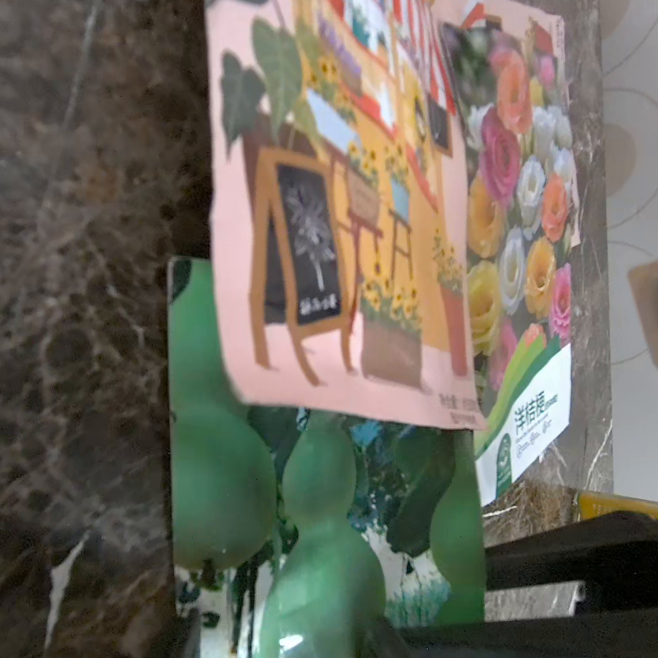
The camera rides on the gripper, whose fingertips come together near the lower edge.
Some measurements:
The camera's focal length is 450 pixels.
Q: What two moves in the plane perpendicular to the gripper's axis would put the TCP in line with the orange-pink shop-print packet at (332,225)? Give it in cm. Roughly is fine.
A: right: 1, up: 7
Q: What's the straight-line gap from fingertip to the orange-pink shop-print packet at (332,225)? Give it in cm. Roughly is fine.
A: 8
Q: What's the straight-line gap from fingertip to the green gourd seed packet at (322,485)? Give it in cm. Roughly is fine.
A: 3
